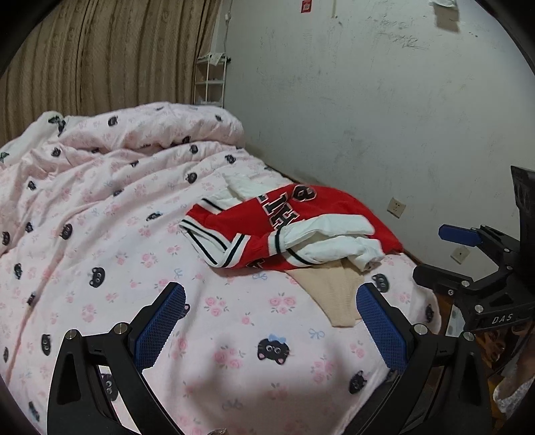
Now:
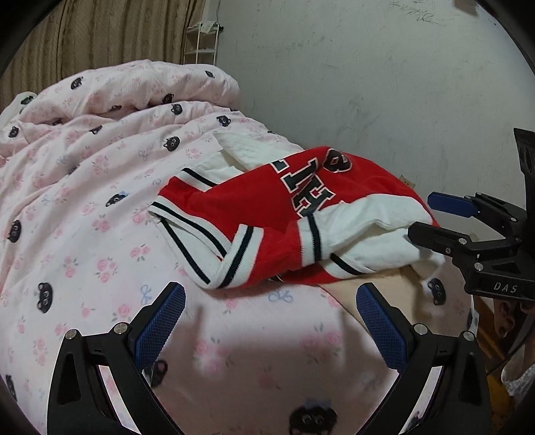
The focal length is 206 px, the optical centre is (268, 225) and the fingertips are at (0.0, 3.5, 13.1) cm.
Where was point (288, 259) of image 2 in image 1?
[260, 250]
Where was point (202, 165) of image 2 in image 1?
[215, 196]
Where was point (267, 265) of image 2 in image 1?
[249, 254]
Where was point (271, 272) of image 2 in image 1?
[251, 258]
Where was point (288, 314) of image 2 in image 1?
[263, 285]
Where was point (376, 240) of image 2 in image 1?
[321, 242]
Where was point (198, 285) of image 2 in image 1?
[211, 266]
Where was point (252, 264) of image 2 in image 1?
[241, 254]
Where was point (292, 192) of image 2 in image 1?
[269, 215]
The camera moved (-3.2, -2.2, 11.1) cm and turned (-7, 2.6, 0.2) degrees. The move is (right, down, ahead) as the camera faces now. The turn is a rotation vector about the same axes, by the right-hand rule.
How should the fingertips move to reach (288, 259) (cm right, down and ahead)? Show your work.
In image 1: (260, 250)
Lens distortion: small
Corrected for the turn = (260, 250) rotated by (7, -2.6, -0.2) degrees = (251, 225)
Shift in x = 251 - 288 = -37 px
Pixels from centre = 251 - 268 = -17 px
Depth = (focal length * move right - pixels from centre * move ahead) / shift = (206 * (-3.2) - (-17) * 11.1) / (-37) = (-659.2 - (-188.7)) / (-37) = -470.5 / (-37) = 12.7 cm
Right of the camera = (x - centre x) * depth / focal length = (288 - 268) * 12.7 / 206 = 1.2 cm
Down from the camera = (y - centre y) * depth / focal length = (259 - 225) * 12.7 / 206 = 2.1 cm
From the fingertips = (right, down, depth) - fingertips = (1.2, 2.1, 12.7) - (0.0, 3.5, 13.1) = (1.2, -1.4, -0.4) cm
Between the fingers? maybe
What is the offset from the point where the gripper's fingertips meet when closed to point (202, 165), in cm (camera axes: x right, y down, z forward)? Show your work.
In image 1: (215, 196)
Lens distortion: small
Corrected for the turn = (215, 196) rotated by (7, -2.6, -0.2) degrees = (203, 169)
Shift in y = 169 - 165 = 4 px, too small to triangulate
Estimated depth ~ 22.2 cm
Right of the camera ~ -7.6 cm
Down from the camera ~ -7.0 cm
From the fingertips = (right, down, depth) - fingertips = (-7.6, -7.0, 22.2) - (0.0, 3.5, 13.1) = (-7.6, -10.5, 9.1) cm
Between the fingers? no
